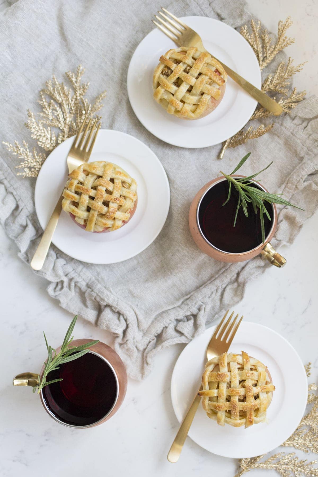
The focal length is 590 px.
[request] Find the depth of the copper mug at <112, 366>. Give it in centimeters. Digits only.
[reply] 62.2
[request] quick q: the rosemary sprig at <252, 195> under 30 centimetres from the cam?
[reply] no
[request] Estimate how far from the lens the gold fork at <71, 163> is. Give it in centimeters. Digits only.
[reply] 67.9
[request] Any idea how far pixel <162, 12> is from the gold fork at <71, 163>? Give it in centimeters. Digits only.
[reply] 21.4
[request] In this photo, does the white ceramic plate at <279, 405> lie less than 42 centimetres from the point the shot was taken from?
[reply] no
